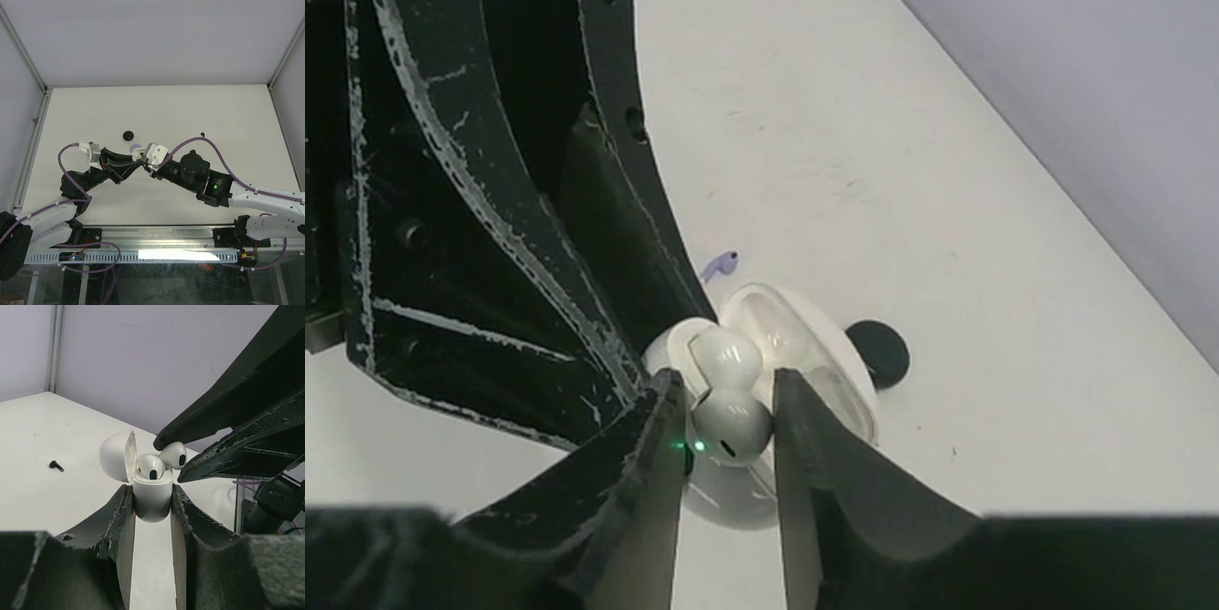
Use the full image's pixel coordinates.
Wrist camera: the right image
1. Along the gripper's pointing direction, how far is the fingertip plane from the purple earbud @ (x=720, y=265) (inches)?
Still 10.0 in.
